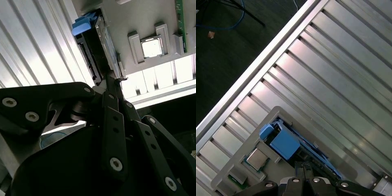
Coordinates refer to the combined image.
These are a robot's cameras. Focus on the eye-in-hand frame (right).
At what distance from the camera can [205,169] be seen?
318mm

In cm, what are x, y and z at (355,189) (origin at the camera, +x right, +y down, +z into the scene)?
(3.6, 5.4, 9.4)

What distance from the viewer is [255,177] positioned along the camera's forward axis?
0.30m

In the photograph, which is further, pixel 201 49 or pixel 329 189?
pixel 201 49

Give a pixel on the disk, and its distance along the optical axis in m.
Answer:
[285,143], 0.171 m

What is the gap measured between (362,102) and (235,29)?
3.717ft

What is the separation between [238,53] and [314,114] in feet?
3.28

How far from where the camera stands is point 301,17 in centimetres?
34.4

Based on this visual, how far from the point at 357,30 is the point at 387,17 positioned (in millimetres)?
72

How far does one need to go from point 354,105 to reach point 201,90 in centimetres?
111.8

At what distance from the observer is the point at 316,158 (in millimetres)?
184

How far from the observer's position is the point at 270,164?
12.39 inches

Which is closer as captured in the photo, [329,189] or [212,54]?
[329,189]

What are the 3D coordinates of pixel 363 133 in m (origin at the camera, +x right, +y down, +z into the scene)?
(0.143, 0.073, 0.331)

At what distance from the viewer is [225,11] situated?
118.1cm

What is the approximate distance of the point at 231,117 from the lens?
0.33 m

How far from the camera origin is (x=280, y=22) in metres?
1.18

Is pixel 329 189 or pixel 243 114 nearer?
pixel 329 189
